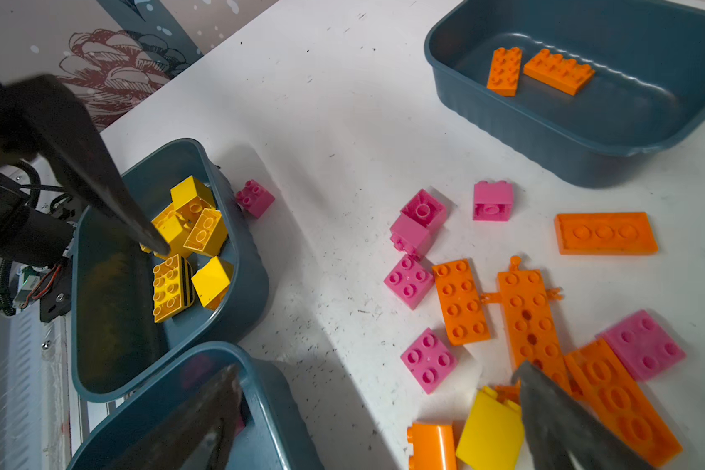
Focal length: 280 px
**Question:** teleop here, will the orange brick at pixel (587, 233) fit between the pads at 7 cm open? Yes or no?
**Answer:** yes

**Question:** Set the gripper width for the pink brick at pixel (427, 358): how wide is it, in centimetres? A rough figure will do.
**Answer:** 3

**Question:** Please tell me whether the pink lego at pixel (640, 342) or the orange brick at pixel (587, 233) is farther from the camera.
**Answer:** orange brick

